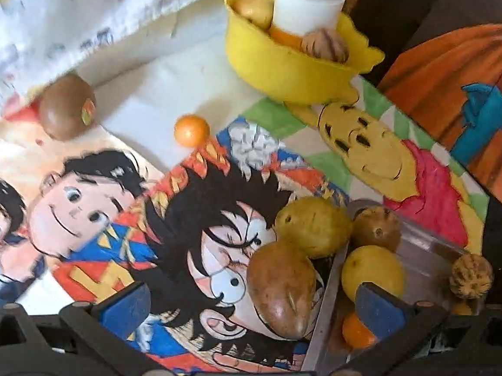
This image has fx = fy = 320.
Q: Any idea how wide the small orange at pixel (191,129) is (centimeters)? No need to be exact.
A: Around 4 centimeters, I'd say.
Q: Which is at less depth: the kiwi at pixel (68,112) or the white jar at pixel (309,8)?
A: That would be the kiwi.
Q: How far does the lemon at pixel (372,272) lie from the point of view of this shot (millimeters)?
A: 245 millimeters, roughly.
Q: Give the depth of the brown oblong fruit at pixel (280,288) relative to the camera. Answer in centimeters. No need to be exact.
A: I'd estimate 22 centimeters.
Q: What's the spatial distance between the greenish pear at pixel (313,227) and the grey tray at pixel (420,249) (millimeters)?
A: My estimate is 171 millimeters.
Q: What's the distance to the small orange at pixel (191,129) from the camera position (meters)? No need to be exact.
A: The depth is 0.30 meters.
